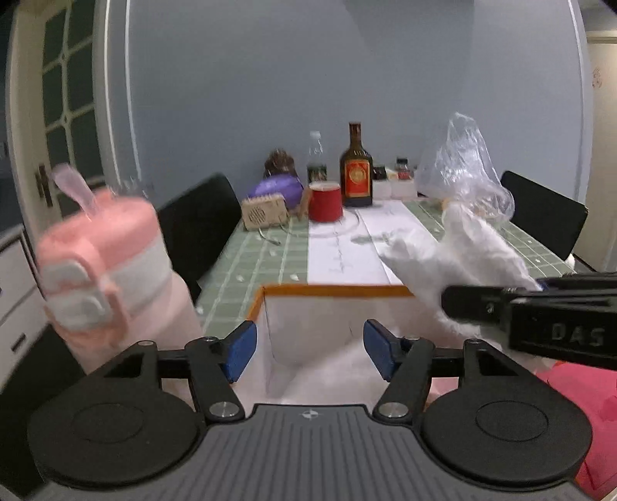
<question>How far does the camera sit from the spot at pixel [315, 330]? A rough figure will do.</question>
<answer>about 11 inches</answer>
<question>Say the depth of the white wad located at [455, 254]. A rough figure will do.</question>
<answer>about 6 inches</answer>
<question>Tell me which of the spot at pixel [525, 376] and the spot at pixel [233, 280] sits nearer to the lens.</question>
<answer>the spot at pixel [525, 376]</answer>
